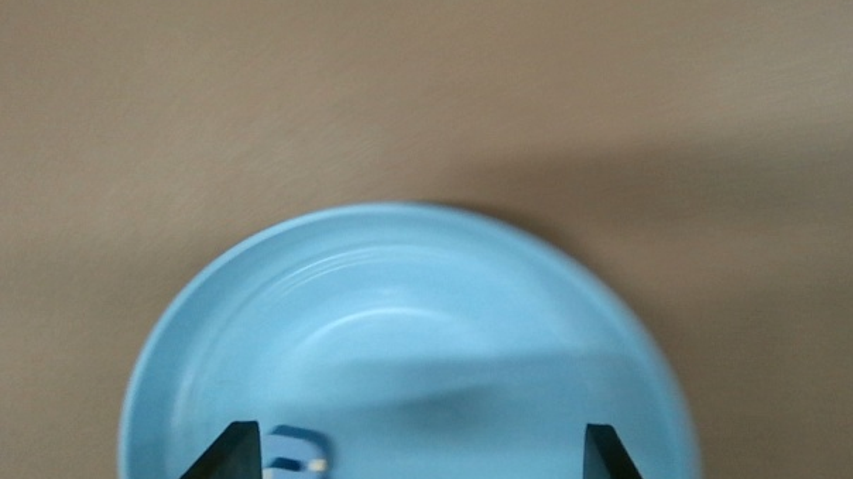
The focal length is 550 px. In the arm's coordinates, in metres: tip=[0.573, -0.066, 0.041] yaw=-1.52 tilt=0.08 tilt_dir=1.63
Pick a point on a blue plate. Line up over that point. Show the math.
Blue plate: at (421, 348)
Spot straight below the gripper: (437, 404)
Gap right in the image ≈ -0.005 m
Gap up in the image ≈ 0.021 m
Image right, in the arm's axes = (cos(yaw), sin(yaw)) = (cos(-1.52), sin(-1.52)) = (0.051, -0.999)
Image up, in the arm's axes = (-sin(yaw), cos(yaw)) = (0.999, 0.051)
Move = gap right · image right + gap up · image up = -0.005 · (0.051, -0.999) + 0.021 · (0.999, 0.051) = (0.021, 0.006) m
New position = tip + move = (0.573, -0.066) + (0.021, 0.006) = (0.594, -0.060) m
Distance to move = √(0.021² + 0.006²) = 0.022 m
Lined up to begin with (within 0.02 m)? 0.022 ≥ 0.02, so no
